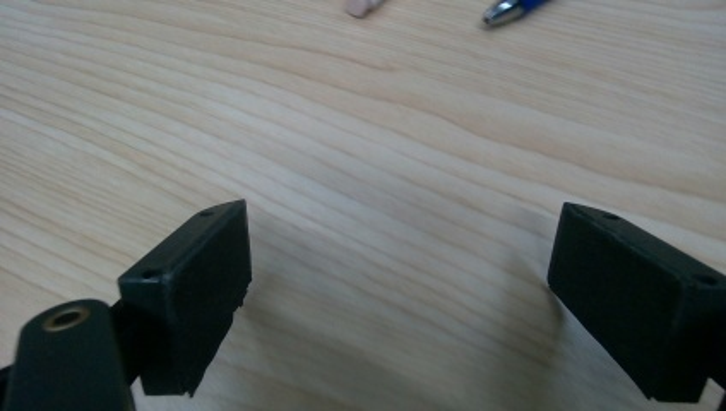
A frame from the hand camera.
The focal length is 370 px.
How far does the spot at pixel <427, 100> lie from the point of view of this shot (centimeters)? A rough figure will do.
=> 14 cm
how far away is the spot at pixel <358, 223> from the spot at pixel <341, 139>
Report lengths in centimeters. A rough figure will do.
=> 3 cm
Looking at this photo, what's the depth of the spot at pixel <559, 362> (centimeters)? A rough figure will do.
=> 9 cm
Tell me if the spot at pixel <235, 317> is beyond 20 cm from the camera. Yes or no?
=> No
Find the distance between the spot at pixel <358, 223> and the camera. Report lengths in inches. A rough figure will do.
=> 4 in
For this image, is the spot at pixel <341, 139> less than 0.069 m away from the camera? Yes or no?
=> No
